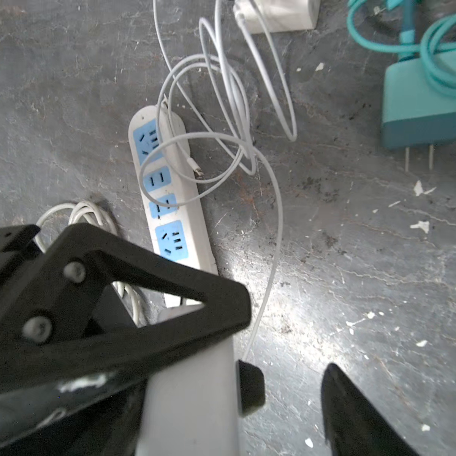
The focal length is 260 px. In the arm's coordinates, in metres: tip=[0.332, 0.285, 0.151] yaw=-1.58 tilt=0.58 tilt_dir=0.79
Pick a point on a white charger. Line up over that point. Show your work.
White charger: pixel (189, 387)
Going straight down, the gripper lands at: (308, 279)
Gap right in the picture ≈ -0.010 m
Gap up in the picture ≈ 0.003 m
Picture right, in the arm's axes = (cos(yaw), sin(yaw)) = (cos(-1.58), sin(-1.58)) = (-0.009, -1.000)
Picture up, in the arm's axes = (-sin(yaw), cos(yaw)) = (1.000, -0.009)
Move = gap right × picture right + gap up × picture up = -0.010 × (-0.009, -1.000) + 0.003 × (1.000, -0.009) = (0.003, 0.010) m
Goal = tip + move = (0.332, 0.285) + (0.003, 0.010) = (0.335, 0.295) m
Distance to move = √(0.003² + 0.010²) = 0.010 m
Lined up to begin with (within 0.02 m)? 0.010 < 0.02, so yes
